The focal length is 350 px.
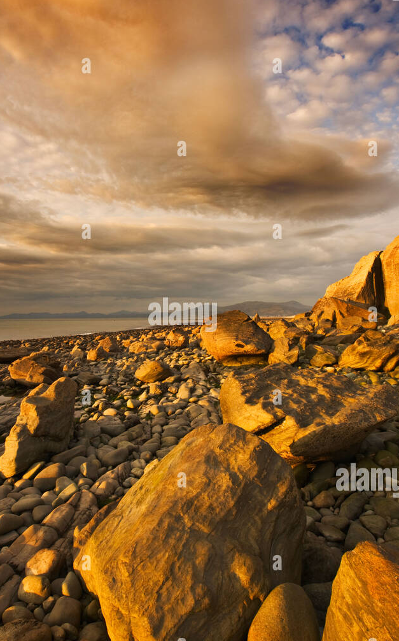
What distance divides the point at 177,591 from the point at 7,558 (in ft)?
10.4

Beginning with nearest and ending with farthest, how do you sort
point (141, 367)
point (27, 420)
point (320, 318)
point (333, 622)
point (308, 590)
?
1. point (333, 622)
2. point (308, 590)
3. point (27, 420)
4. point (141, 367)
5. point (320, 318)

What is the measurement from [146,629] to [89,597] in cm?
190

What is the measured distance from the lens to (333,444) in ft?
19.7

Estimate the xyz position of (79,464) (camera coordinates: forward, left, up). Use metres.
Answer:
(6.93, 2.53, -3.05)

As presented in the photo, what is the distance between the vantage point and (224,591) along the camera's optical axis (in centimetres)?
288

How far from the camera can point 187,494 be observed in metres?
3.56

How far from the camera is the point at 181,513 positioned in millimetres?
3372

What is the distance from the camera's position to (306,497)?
5.86m

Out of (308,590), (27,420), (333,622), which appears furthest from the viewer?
(27,420)

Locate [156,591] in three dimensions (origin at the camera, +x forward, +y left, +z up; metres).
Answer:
(2.78, 0.37, -2.34)

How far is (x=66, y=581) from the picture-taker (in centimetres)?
403

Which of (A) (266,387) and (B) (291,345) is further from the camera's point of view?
(B) (291,345)

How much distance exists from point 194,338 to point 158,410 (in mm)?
14964

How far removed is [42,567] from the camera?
4.23 m

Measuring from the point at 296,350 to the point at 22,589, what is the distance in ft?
37.7

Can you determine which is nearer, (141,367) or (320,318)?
(141,367)

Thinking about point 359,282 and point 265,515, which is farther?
point 359,282

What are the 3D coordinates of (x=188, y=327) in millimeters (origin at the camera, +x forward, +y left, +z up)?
(52931, 1859, -1347)

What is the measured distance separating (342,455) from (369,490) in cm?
74

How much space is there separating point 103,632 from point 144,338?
2755 centimetres

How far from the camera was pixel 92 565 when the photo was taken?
3.37 meters

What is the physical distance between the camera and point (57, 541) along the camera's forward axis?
478 centimetres
